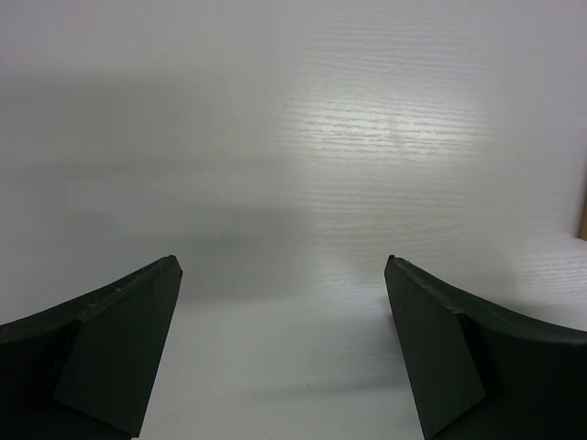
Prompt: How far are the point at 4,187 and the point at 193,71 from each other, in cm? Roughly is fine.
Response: 13 centimetres

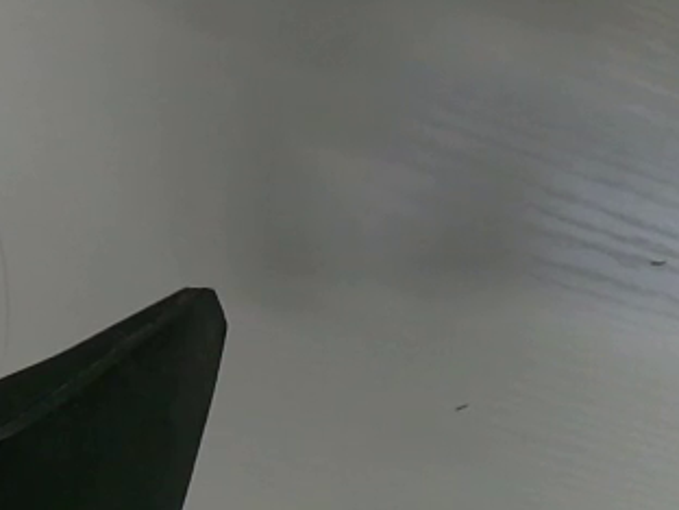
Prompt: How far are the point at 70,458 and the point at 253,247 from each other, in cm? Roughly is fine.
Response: 12 centimetres

